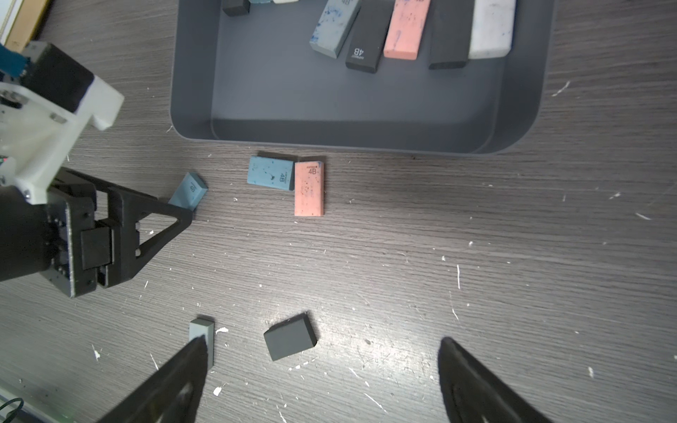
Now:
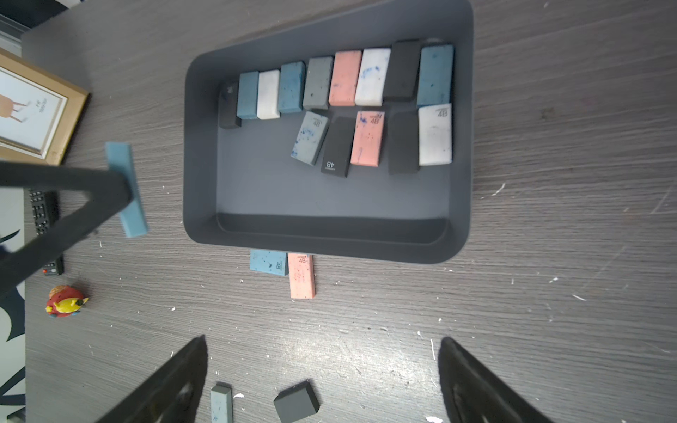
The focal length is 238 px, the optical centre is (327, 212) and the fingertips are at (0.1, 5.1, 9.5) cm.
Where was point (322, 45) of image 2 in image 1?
out of view
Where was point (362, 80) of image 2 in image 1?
out of view
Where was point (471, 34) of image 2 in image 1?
out of view
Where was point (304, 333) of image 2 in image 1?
[305, 259]
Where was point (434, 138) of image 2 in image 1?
[493, 19]
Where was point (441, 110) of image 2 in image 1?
out of view
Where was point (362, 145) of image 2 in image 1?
[401, 27]
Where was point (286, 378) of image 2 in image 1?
[280, 310]
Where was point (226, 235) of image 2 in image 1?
[220, 140]
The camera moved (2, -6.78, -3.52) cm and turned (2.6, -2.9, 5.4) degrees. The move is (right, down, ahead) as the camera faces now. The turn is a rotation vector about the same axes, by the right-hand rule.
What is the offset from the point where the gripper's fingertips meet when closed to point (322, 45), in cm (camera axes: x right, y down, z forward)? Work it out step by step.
In image 1: out of view, so can't triangulate
Estimated depth ≈ 22.1 cm
Right of the camera ≈ -0.5 cm
Down from the camera ≈ -14.6 cm
Offset = (right, down, depth) - fingertips = (-0.5, -14.6, 22.1) - (0.1, 5.1, 9.5) = (-0.6, -19.7, 12.6) cm
If I closed now, would that point be between the fingertips? no
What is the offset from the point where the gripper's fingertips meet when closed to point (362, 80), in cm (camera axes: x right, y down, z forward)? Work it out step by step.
In image 1: out of view, so can't triangulate
Estimated depth ≈ 21.6 cm
Right of the camera ≈ 3.2 cm
Down from the camera ≈ -11.3 cm
Offset = (right, down, depth) - fingertips = (3.2, -11.3, 21.6) - (0.1, 5.1, 9.5) = (3.1, -16.4, 12.1) cm
If I closed now, would that point be between the fingertips? no
